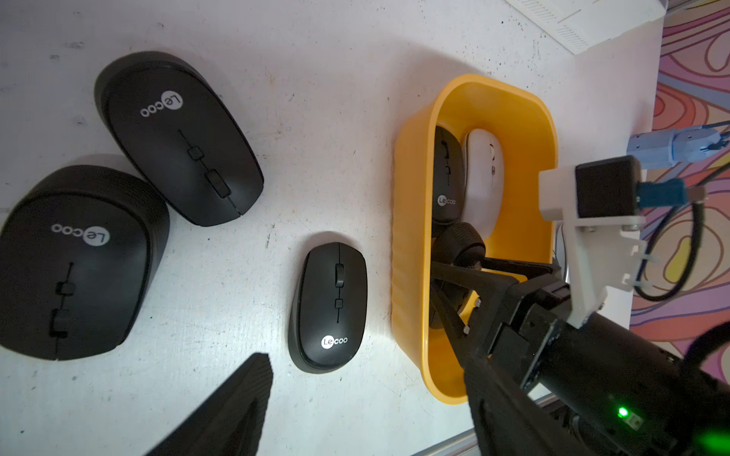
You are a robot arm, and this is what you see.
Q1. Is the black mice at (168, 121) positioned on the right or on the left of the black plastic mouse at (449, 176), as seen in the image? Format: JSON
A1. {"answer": "left"}

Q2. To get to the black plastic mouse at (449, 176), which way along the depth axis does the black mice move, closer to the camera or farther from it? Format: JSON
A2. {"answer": "farther"}

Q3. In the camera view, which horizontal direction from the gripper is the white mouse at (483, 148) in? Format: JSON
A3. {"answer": "right"}

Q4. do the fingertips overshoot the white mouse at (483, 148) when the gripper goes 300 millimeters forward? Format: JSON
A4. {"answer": true}

